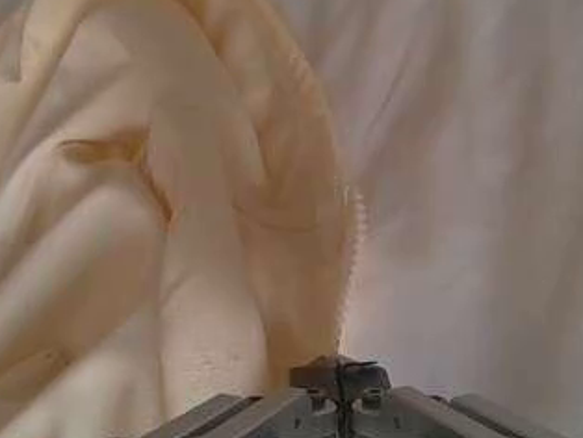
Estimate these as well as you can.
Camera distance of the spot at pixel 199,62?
11.6 inches.
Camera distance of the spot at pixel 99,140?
13.2 inches.
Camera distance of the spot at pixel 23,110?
14.8 inches.
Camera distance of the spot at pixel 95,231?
11.6 inches.
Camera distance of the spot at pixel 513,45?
8.4 inches.
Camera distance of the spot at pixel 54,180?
12.9 inches.
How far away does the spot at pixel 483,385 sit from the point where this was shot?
7.8 inches.
